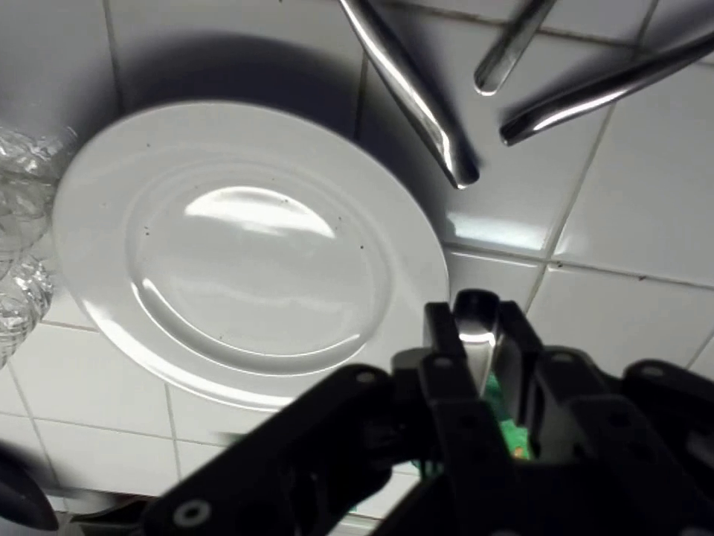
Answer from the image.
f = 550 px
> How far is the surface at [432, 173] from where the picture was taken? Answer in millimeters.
268 mm
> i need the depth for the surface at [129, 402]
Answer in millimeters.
410 mm
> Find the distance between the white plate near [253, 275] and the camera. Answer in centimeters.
31.2 cm
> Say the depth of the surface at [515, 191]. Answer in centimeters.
26.9 cm
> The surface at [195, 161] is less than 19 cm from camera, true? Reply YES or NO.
NO
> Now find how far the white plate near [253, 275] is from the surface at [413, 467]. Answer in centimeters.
21.9 cm
